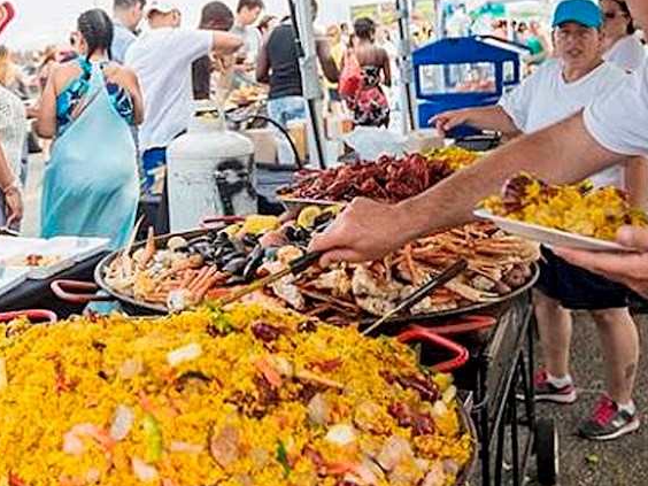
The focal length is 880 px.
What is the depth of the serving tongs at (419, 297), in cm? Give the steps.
Opposite edges: (362, 333), (466, 261)
Real size ≈ 27.1 cm
Size in pixels = √((466 - 362)² + (333 - 261)²) = 126 px
Distance from the camera = focal length × real size / size in pixels = 880 × 27.1 / 126 = 189.3 cm
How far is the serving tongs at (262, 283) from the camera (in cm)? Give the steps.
Opposite edges: (218, 307), (321, 252)
Real size ≈ 25.3 cm
Size in pixels = √((321 - 218)² + (307 - 252)²) = 117 px
Distance from the camera = focal length × real size / size in pixels = 880 × 25.3 / 117 = 190.3 cm
